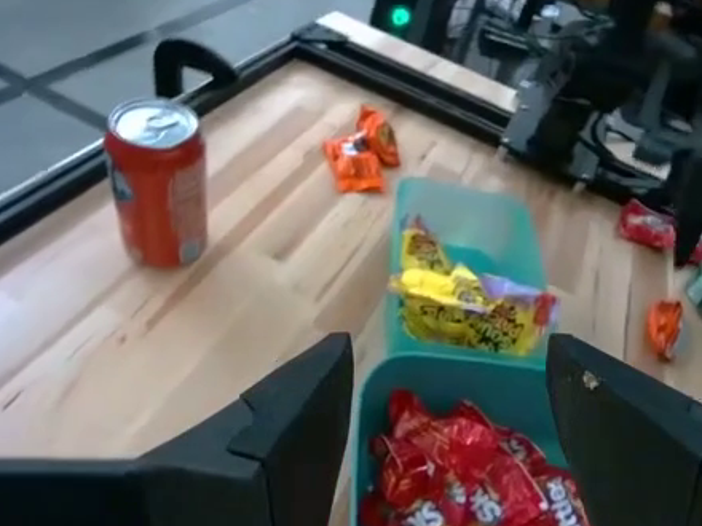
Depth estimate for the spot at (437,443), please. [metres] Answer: 0.325
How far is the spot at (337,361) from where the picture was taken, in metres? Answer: 0.089
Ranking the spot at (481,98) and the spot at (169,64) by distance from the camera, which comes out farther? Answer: spot at (481,98)
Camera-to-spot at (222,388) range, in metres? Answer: 0.375
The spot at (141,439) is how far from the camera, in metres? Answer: 0.342
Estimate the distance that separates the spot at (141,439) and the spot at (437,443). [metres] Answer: 0.189
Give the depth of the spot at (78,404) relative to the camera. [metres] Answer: 0.352
